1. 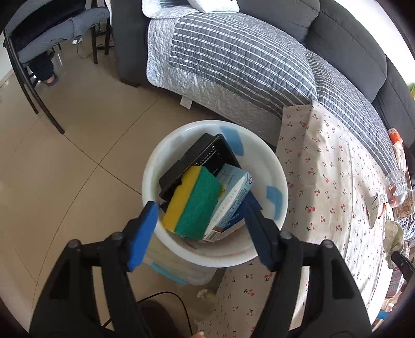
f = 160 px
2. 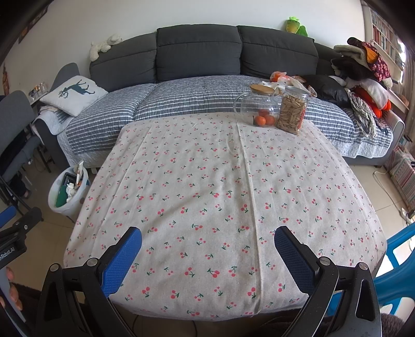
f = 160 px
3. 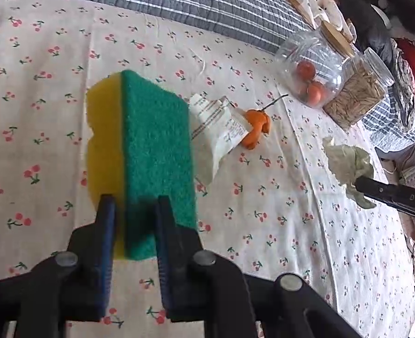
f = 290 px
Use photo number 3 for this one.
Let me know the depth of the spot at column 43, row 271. 0.066 metres.
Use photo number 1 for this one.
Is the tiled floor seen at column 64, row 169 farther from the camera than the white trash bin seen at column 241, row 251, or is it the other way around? The tiled floor.
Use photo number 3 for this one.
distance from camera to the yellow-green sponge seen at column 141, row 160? 0.121 metres.
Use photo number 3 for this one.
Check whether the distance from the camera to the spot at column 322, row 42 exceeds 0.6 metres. No.
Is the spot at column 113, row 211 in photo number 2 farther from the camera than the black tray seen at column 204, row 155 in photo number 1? Yes.
